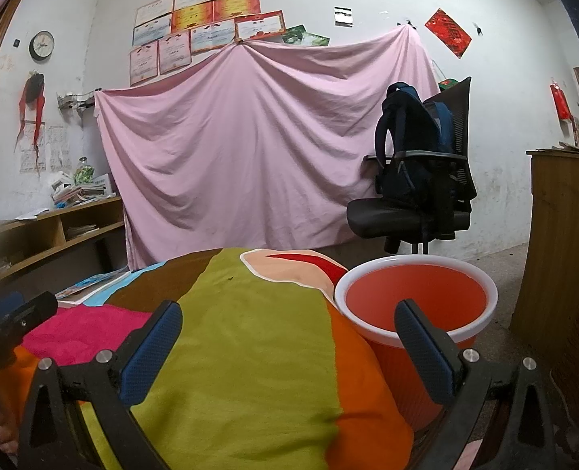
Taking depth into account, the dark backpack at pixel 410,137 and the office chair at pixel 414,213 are 0.249 m apart.
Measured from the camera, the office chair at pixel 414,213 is 0.713 m away.
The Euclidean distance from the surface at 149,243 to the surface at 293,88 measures 1.081 m.
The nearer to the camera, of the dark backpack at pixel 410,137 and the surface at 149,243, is the dark backpack at pixel 410,137.
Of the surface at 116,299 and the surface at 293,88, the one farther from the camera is the surface at 293,88.
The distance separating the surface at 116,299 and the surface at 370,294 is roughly 0.465 m.
